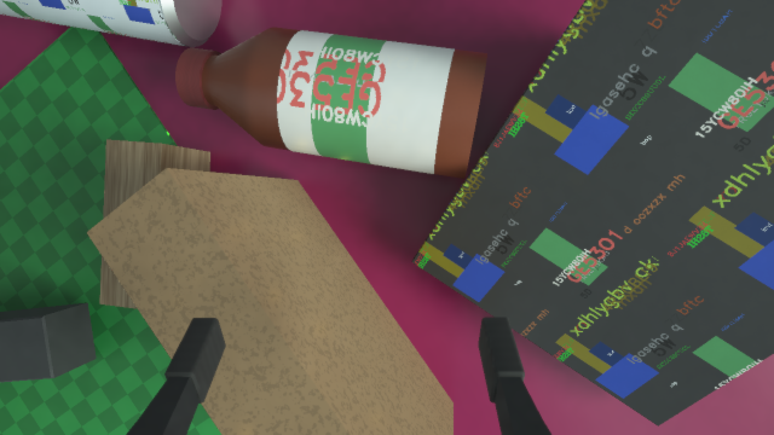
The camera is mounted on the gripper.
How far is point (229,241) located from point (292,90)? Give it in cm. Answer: 8.3
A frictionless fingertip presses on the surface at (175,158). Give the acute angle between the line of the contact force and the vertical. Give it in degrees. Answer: 90
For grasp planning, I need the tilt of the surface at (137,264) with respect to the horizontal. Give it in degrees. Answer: 0
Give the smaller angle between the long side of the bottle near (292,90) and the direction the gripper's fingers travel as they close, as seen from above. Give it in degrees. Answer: 10
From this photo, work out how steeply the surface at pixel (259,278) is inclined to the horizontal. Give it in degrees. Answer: 90
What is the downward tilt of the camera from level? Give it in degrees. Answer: 81
